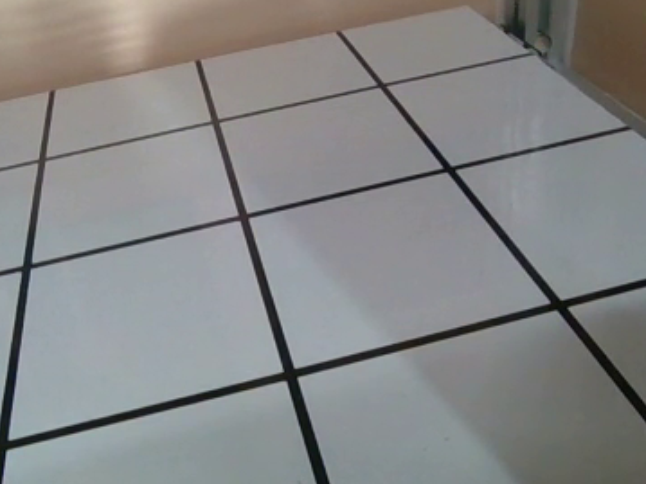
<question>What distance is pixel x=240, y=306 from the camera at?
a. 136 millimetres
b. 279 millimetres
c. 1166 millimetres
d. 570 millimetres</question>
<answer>b</answer>
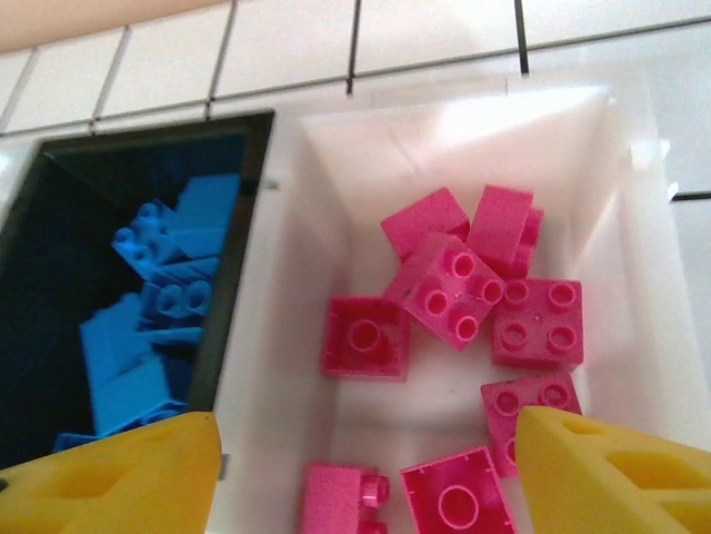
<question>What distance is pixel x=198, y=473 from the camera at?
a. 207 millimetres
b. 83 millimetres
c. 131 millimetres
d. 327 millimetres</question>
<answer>b</answer>
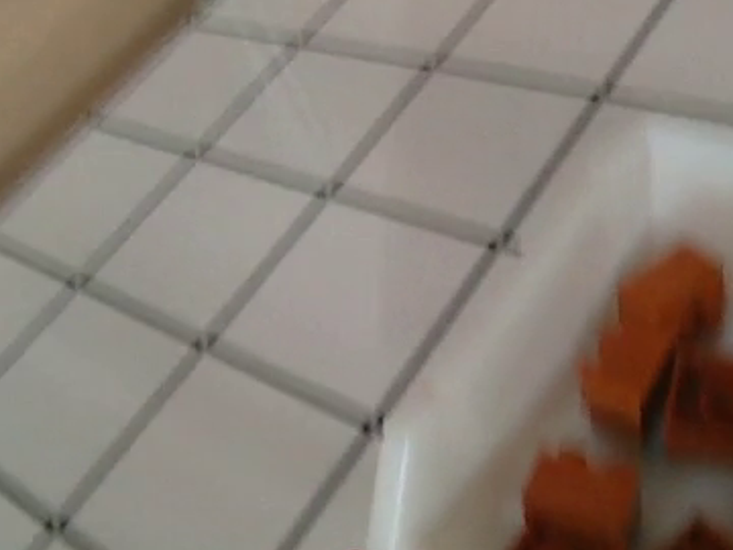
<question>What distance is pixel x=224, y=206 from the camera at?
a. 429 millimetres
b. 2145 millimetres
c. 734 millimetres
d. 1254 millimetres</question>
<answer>a</answer>
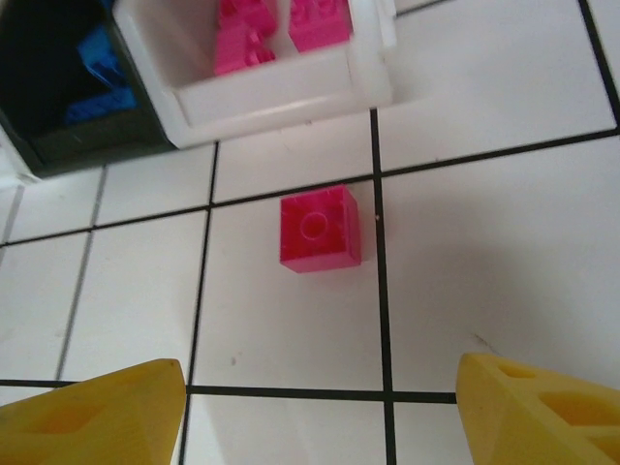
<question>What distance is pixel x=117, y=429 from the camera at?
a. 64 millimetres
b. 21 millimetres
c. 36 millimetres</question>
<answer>a</answer>
